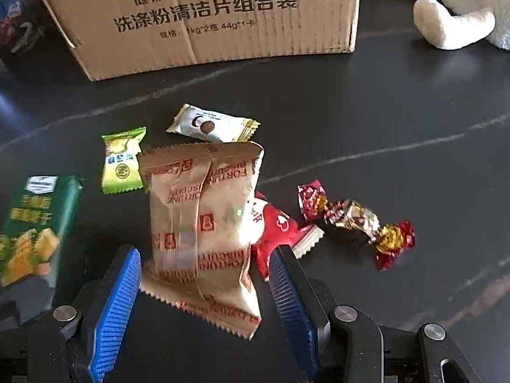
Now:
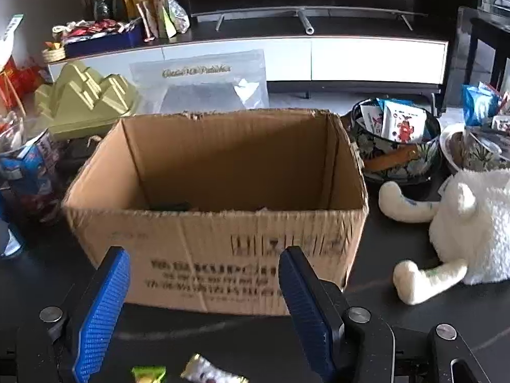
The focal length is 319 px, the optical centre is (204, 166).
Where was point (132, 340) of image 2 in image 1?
[107, 112]
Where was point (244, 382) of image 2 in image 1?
[251, 124]
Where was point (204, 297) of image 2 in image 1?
[188, 31]
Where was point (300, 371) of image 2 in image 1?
[326, 110]
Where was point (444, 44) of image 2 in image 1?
out of view
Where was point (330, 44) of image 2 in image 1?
out of view
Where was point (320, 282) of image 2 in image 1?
on the gripper
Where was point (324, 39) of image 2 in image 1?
out of view
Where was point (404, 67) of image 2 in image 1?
out of view
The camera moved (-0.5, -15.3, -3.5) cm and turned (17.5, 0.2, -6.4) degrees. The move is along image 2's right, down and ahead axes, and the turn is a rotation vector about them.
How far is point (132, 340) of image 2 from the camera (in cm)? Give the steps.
Same point in image 1: (107, 112)
Lens distortion: too large to triangulate
Depth ≈ 28.5 cm
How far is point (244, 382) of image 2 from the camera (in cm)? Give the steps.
Same point in image 1: (251, 124)
Lens distortion: too large to triangulate
Depth ≈ 23.4 cm
